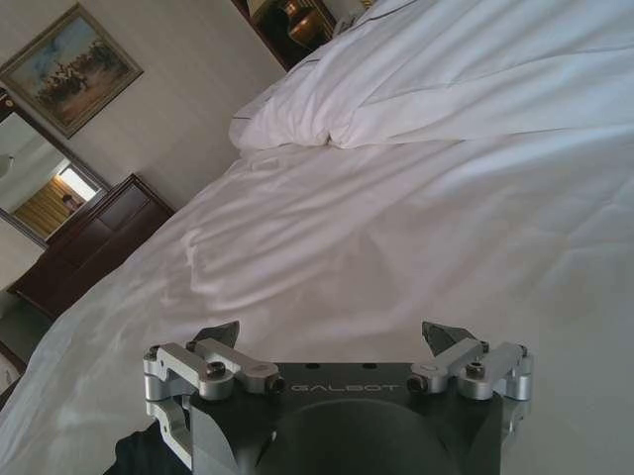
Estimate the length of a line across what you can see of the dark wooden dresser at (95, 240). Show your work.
Physical size ≈ 114.9 cm
Edges: (30, 302), (150, 189)
Size in the image = √((150 - 30)² + (302 - 189)²) = 165 px
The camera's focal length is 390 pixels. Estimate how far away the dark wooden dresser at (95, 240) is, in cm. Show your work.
Depth = focal length × physical size / size in the image = 390 × 114.9 / 165 = 271.6 cm
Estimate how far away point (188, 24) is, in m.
3.16
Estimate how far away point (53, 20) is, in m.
2.85
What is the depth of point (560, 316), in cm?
18.7
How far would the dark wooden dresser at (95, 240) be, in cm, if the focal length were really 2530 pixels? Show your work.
Depth = focal length × physical size / size in the image = 2530 × 114.9 / 165 = 1761.8 cm
